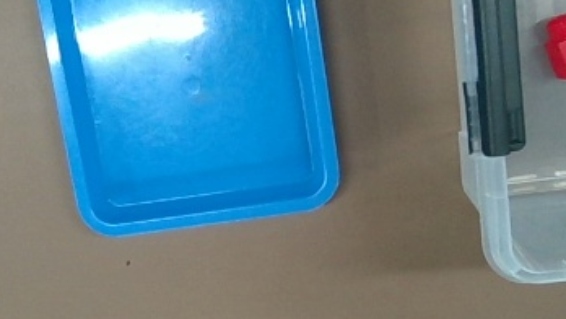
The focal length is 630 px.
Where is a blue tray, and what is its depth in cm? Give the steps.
Location: (184, 48)
Endpoints: (51, 70), (319, 31)
Size in pixels = √((319 − 51)² + (70 − 31)²) = 271 px
Real size ≈ 26.2 cm
Depth = focal length × real size ÷ size in pixels = 630 × 26.2 ÷ 271 = 60.9 cm
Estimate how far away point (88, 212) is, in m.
0.637
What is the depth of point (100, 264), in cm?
67.3
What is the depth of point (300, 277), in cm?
66.0
